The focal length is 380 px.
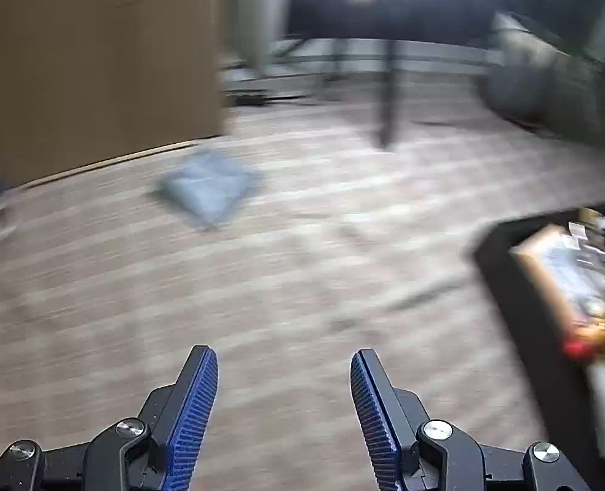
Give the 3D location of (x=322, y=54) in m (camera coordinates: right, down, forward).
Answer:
(0.035, -0.308, 0.560)

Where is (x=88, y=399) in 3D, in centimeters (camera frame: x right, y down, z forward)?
(-17.8, 13.0, 26.2)

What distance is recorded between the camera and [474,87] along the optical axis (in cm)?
62.6

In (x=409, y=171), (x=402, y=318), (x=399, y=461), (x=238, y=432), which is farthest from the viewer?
(x=409, y=171)

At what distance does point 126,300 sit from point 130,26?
26.7 cm

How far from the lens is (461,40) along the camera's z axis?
61.8cm

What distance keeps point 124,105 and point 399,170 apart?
0.332 meters

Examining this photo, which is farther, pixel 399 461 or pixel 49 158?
pixel 49 158

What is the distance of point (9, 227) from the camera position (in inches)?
13.17

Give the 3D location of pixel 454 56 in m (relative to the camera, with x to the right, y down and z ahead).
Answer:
(0.307, -0.375, 0.645)

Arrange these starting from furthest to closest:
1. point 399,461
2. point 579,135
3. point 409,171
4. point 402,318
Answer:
point 579,135 → point 409,171 → point 402,318 → point 399,461

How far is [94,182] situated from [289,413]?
32.1 cm

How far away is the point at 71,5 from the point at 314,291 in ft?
1.198

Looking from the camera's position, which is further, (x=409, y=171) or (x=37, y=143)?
(x=409, y=171)

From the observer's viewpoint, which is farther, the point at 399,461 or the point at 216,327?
the point at 216,327

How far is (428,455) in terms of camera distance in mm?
70

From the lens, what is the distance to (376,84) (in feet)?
1.846

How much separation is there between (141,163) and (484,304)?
0.411 m

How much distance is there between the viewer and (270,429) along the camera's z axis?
27.8cm

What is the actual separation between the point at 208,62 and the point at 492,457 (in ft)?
1.316

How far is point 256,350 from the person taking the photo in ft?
1.025

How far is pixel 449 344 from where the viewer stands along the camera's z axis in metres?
0.339

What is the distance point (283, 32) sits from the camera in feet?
1.590
